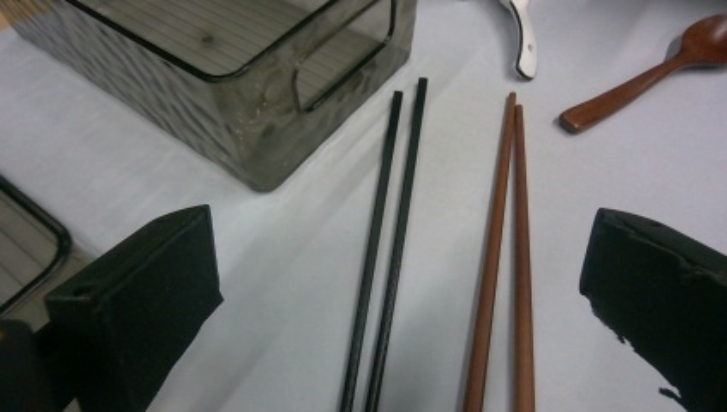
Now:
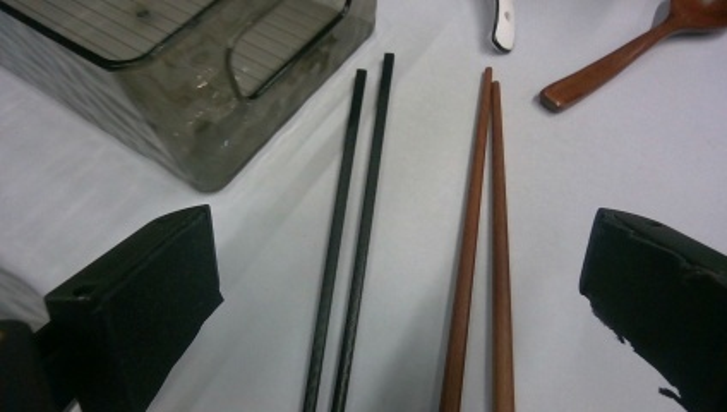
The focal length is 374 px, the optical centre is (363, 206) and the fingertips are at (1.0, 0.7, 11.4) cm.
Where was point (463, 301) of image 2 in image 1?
[488, 294]
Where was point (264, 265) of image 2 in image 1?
[311, 257]
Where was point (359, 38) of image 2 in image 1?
[396, 64]
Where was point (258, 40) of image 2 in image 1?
[309, 64]
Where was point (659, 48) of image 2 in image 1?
[671, 79]
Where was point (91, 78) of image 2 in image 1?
[185, 89]
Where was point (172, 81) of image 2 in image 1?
[251, 93]
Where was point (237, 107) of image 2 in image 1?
[295, 118]
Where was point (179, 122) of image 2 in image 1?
[250, 128]
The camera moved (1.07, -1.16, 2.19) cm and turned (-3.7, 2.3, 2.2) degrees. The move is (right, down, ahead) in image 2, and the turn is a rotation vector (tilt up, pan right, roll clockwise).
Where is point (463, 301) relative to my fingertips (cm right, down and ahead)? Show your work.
Match in image 1: (488, 294)
Lens distortion: small
With the camera's turn undone = (488, 294) rotated by (3.7, -2.3, -2.2) degrees = (473, 263)
Disparity in y = 263 - 301 = -38 px
Pixels from centre = 263 - 206 = 57 px
Depth = (focal length × move down - pixels from centre × move ahead) / disparity = (374 × (-1.16) - 57 × 2.19) / (-38) = (-433.84 - 124.83) / (-38) = -558.67 / (-38) = 14.7 cm
Right of the camera = (x - centre x) × depth / focal length = (463 - 363) × 14.7 / 374 = 3.9 cm
Down from the camera = (y - centre y) × depth / focal length = (301 - 206) × 14.7 / 374 = 3.7 cm
Offset = (right, down, depth) - fingertips = (3.9, 3.7, 14.7) - (1.0, 0.7, 11.4) = (2.9, 3.0, 3.3) cm
If I closed now, would that point be between the fingertips? no
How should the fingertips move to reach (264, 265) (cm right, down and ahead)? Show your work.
Match in image 1: (311, 257)
Lens distortion: small
With the camera's turn undone = (311, 257) rotated by (3.7, -2.3, -2.2) degrees = (298, 235)
Disparity in x = 298 - 264 = 34 px
Pixels from centre = 298 - 363 = -65 px
Depth = (focal length × move right - pixels from centre × move ahead) / disparity = (374 × 1.07 - (-65) × 2.19) / 34 = (400.18 - (-142.35)) / 34 = 542.53 / 34 = 16.0 cm
Right of the camera = (x - centre x) × depth / focal length = (264 - 363) × 16.0 / 374 = -4.2 cm
Down from the camera = (y - centre y) × depth / focal length = (265 - 206) × 16.0 / 374 = 2.5 cm
Offset = (right, down, depth) - fingertips = (-4.2, 2.5, 16.0) - (1.0, 0.7, 11.4) = (-5.2, 1.8, 4.6) cm
If I closed now, would that point be between the fingertips? no
